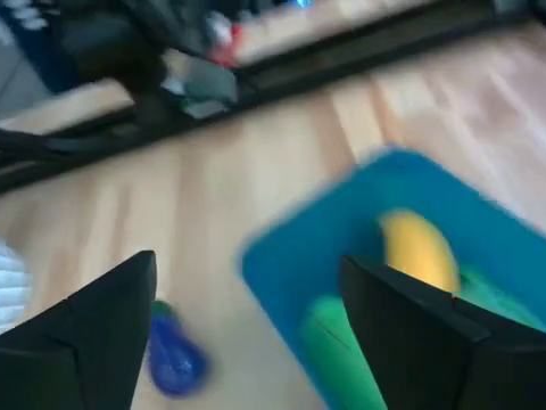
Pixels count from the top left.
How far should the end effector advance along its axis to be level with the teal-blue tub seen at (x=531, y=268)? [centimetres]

6.4 cm.

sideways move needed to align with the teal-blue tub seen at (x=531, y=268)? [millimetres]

143 mm right.

